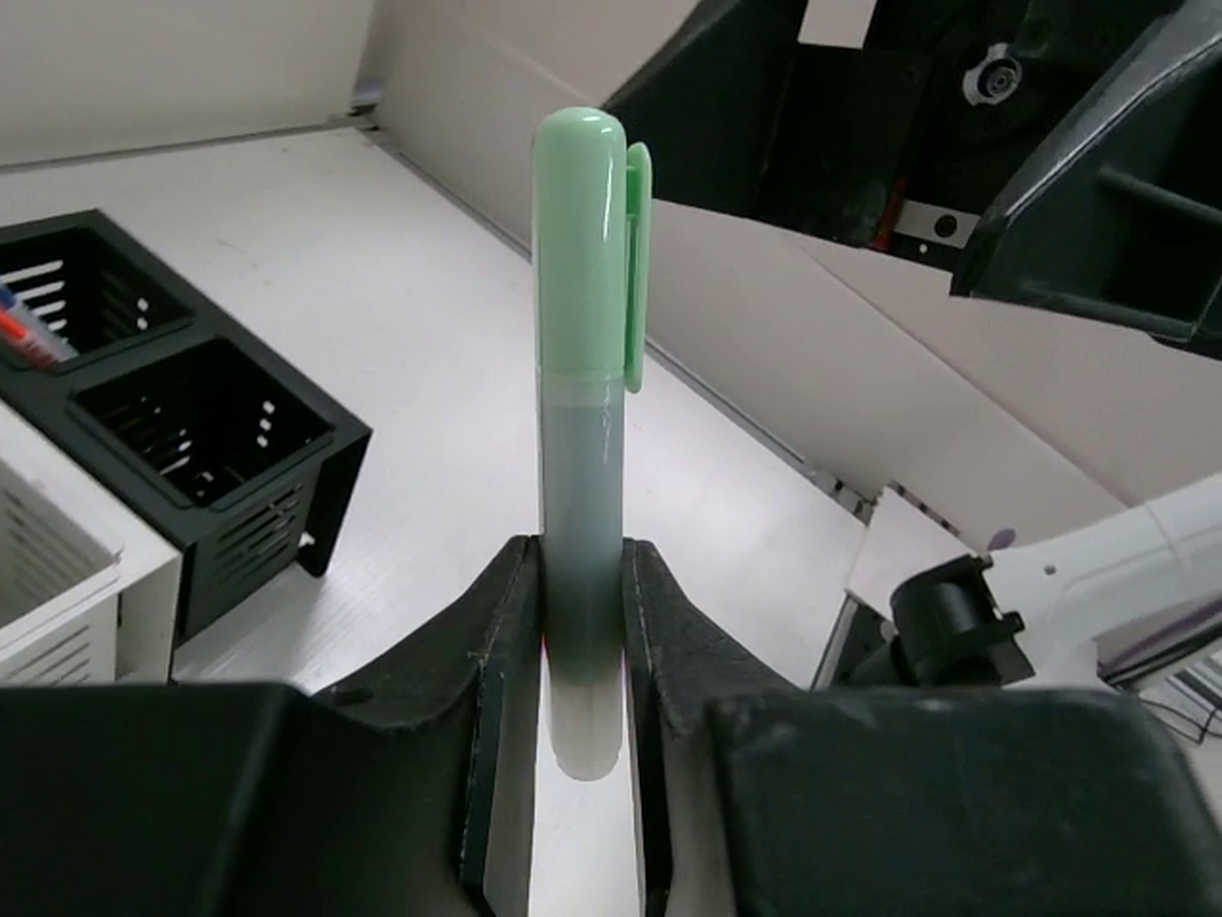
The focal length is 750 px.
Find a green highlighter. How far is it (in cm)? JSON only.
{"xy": [592, 182], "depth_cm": 10.7}
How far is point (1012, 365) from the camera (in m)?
0.699
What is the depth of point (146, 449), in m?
0.365
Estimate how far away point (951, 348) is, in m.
0.716
